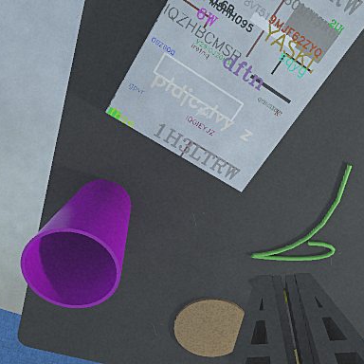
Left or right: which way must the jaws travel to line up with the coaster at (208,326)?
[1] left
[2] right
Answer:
1
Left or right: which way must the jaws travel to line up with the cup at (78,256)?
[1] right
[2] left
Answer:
2
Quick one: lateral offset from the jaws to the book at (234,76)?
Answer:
0.3 inches to the left
